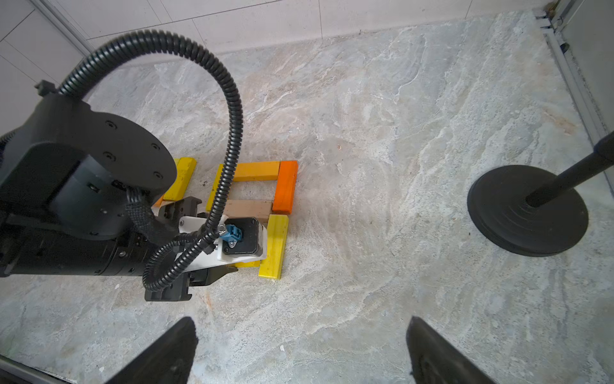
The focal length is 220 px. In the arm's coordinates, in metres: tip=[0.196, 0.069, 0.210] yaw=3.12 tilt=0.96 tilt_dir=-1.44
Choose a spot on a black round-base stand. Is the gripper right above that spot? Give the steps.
Black round-base stand: at (527, 210)
Spot straight below the gripper: (333, 324)
Gap right in the image ≈ 0.246 m
Gap up in the image ≈ 0.118 m
Image right, in the arm's axes = (cos(yaw), sin(yaw)) = (cos(3.12), sin(3.12)) = (-1.000, 0.022)
Image up, in the arm's axes = (-sin(yaw), cos(yaw)) = (-0.022, -1.000)
Move = gap right × image right + gap up × image up = 0.246 × (-1.000, 0.022) + 0.118 × (-0.022, -1.000) = (-0.249, -0.113) m
Goal = tip + move = (0.196, 0.069) + (-0.249, -0.113) = (-0.053, -0.044) m
Length of the move = √((-0.249)² + (-0.113)²) = 0.273 m
Lined up (within 0.02 m)? 0.273 ≥ 0.02, so no
